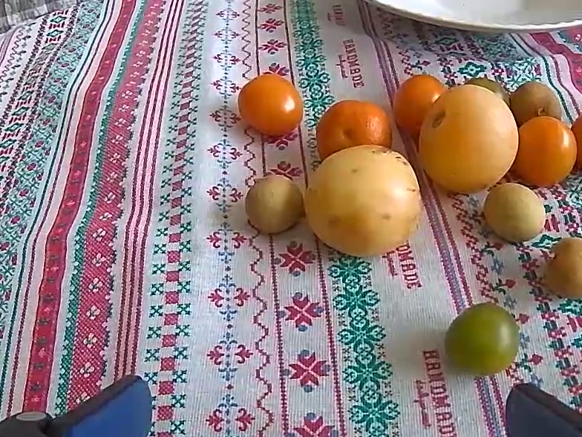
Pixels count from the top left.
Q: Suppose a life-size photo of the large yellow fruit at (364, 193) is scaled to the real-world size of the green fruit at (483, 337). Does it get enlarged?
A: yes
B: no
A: B
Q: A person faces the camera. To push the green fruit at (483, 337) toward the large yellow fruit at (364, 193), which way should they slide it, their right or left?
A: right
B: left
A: A
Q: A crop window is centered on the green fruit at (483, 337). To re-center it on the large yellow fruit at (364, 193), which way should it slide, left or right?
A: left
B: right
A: A
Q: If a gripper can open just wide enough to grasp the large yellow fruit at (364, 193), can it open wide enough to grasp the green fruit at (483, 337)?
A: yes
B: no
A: A
